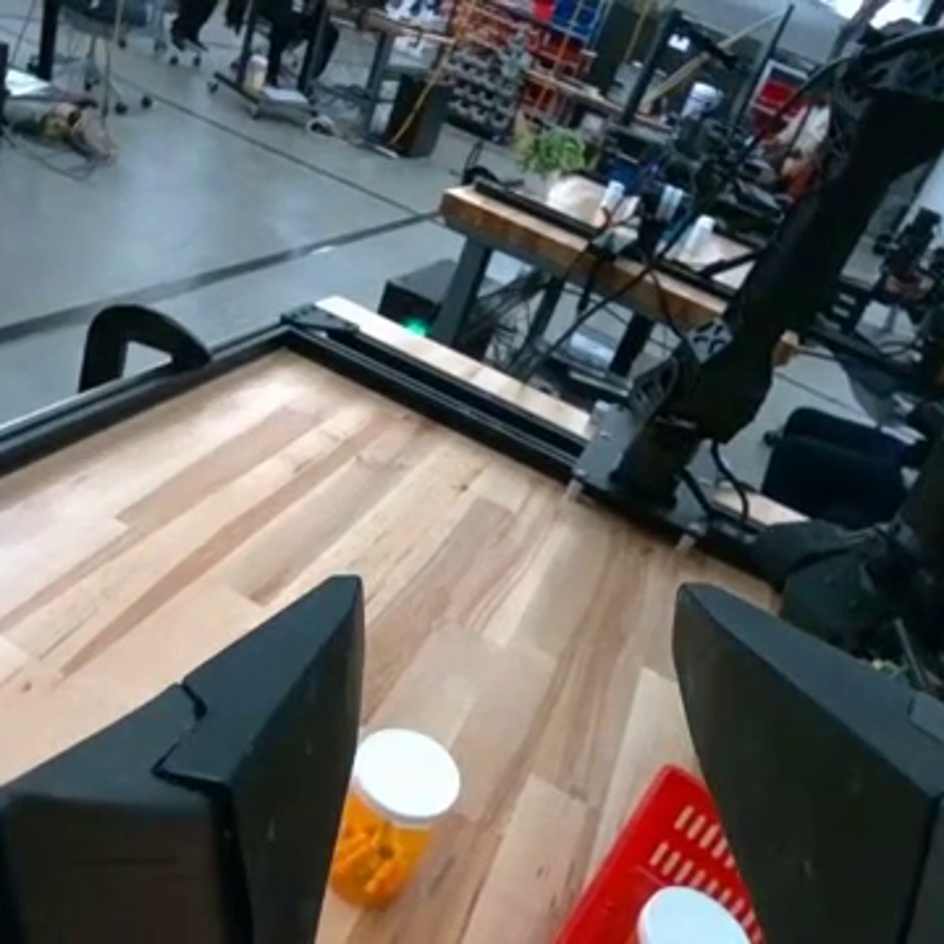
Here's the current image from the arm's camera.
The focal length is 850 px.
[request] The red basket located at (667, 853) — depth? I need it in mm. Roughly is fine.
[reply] Roughly 365mm
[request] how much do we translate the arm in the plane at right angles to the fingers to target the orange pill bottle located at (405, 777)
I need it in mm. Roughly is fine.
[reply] 31mm to the left; 177mm down
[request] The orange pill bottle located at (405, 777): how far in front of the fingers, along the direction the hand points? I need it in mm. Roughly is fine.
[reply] Roughly 187mm
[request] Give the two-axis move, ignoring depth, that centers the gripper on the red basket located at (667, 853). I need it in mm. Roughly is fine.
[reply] 81mm to the right; 221mm down
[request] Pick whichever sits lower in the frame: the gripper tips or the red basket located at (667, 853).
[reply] The red basket located at (667, 853)
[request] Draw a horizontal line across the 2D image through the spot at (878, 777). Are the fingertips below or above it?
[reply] Above
